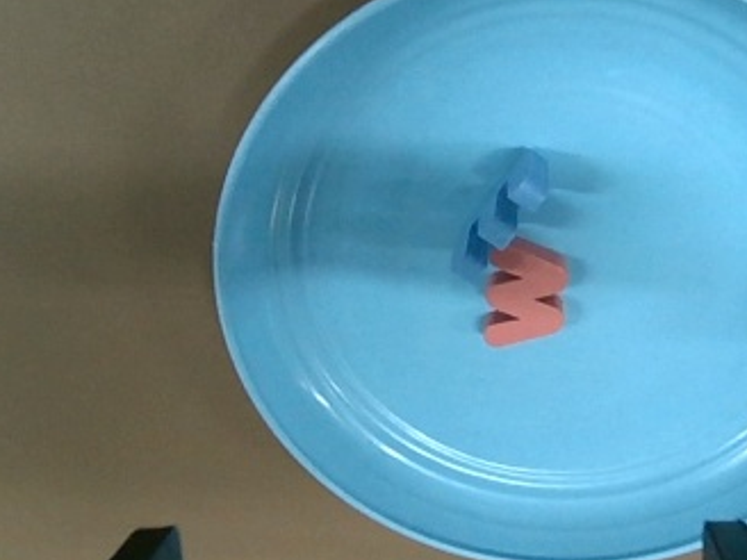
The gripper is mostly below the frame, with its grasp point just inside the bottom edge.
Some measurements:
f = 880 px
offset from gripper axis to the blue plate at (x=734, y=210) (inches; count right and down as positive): (3.1, -2.0)
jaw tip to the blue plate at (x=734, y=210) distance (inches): 5.2
